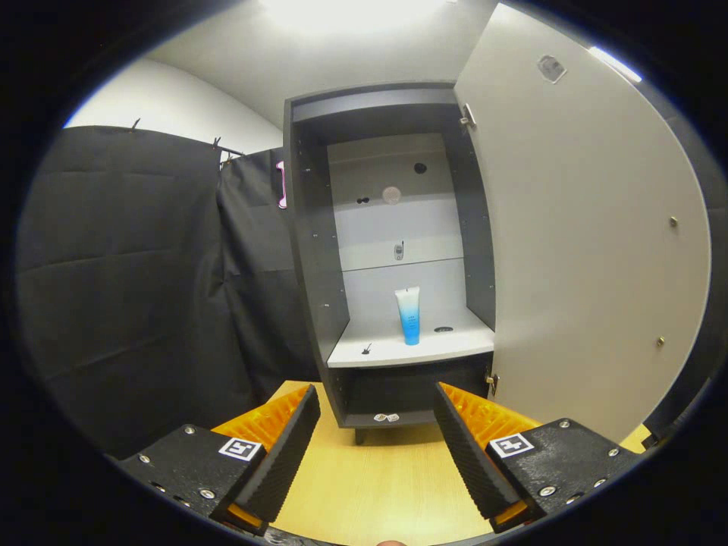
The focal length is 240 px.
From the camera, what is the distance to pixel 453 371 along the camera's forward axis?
1.955 feet

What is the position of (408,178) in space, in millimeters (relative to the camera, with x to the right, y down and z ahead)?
(117, -297, 615)

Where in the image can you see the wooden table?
(373, 486)

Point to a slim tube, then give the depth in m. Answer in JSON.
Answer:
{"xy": [408, 315], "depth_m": 0.467}

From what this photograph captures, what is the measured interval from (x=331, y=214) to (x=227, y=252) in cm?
57.5

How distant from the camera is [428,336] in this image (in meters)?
0.492

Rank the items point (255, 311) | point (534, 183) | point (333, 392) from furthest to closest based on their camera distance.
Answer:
point (255, 311) → point (333, 392) → point (534, 183)

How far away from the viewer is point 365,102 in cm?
38.3

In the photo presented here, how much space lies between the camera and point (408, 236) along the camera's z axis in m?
0.632

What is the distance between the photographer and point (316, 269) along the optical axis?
465 mm

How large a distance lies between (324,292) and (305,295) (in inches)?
3.86

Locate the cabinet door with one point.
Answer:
(585, 227)

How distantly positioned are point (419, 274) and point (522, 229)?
0.361 m

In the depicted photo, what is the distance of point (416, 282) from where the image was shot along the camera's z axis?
0.643 m

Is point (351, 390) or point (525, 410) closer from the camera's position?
point (525, 410)

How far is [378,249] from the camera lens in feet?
2.113

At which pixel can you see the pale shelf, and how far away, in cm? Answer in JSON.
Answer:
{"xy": [411, 350], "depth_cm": 43.7}

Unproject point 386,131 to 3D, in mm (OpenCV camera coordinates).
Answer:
(52, -429, 539)

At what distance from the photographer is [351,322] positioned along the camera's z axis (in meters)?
0.647

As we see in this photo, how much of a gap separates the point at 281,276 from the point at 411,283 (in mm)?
520

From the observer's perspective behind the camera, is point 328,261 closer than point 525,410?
No

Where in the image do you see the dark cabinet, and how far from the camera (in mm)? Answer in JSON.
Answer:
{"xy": [312, 251], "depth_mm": 457}
